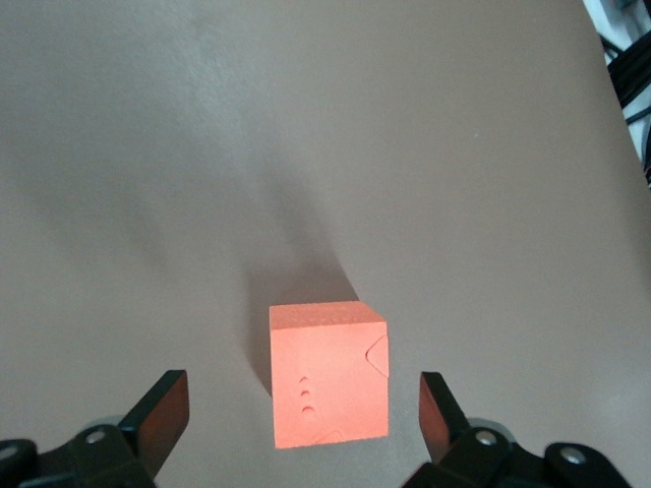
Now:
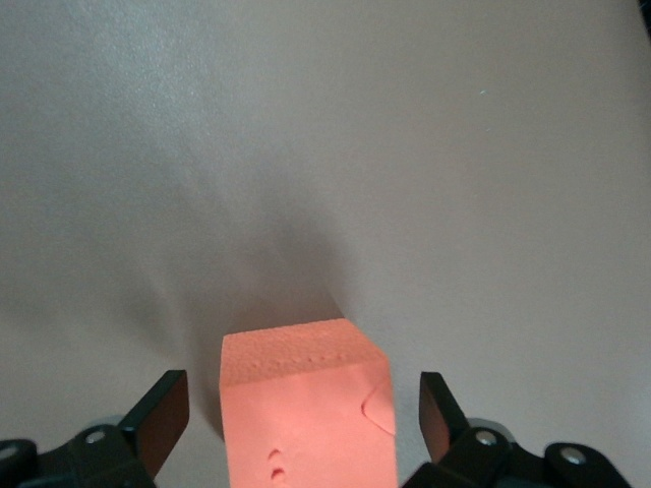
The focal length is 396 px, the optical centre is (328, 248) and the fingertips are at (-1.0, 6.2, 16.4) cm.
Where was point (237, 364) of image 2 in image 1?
[281, 320]
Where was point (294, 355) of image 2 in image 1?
[321, 317]
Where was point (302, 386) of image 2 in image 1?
[325, 334]
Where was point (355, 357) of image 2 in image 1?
[363, 320]
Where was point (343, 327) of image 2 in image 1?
[357, 305]
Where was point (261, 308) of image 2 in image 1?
[298, 288]
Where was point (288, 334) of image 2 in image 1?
[317, 307]
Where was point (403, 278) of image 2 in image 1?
[406, 274]
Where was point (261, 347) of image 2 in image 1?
[298, 312]
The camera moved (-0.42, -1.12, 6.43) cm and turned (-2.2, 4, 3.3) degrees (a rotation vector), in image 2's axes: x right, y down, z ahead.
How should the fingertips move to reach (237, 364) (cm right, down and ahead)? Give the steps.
Same point in image 1: (281, 320)
Lens distortion: small
With the camera's turn undone = (281, 320) rotated by (2.2, -4, -3.3) degrees = (257, 308)
Parallax in y = 308 − 364 = -56 px
Pixels from centre = 308 − 248 = 60 px
Depth = (focal length × move down − pixels from centre × move ahead) / parallax = (396 × (-1.12) − 60 × 6.43) / (-56) = (-443.52 − 385.8) / (-56) = -829.32 / (-56) = 14.8 cm
Right of the camera = (x − centre x) × depth / focal length = (237 − 328) × 14.8 / 396 = -3.4 cm
Down from the camera = (y − centre y) × depth / focal length = (364 − 248) × 14.8 / 396 = 4.3 cm
Offset = (right, down, depth) − fingertips = (-3.4, 4.3, 14.8) − (-1.0, 6.2, 16.4) = (-2.4, -1.9, -1.6) cm
Would the fingertips close on that exact spot? no
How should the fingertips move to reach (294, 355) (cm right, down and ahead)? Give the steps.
Same point in image 1: (321, 317)
Lens distortion: small
With the camera's turn undone = (321, 317) rotated by (2.2, -4, -3.3) degrees = (297, 303)
Parallax in y = 303 − 355 = -52 px
Pixels from centre = 303 − 248 = 55 px
Depth = (focal length × move down − pixels from centre × move ahead) / parallax = (396 × (-1.12) − 55 × 6.43) / (-52) = (-443.52 − 353.65) / (-52) = -797.17 / (-52) = 15.3 cm
Right of the camera = (x − centre x) × depth / focal length = (294 − 328) × 15.3 / 396 = -1.3 cm
Down from the camera = (y − centre y) × depth / focal length = (355 − 248) × 15.3 / 396 = 4.1 cm
Offset = (right, down, depth) − fingertips = (-1.3, 4.1, 15.3) − (-1.0, 6.2, 16.4) = (-0.3, -2.1, -1.1) cm
Would the fingertips close on that exact spot? no
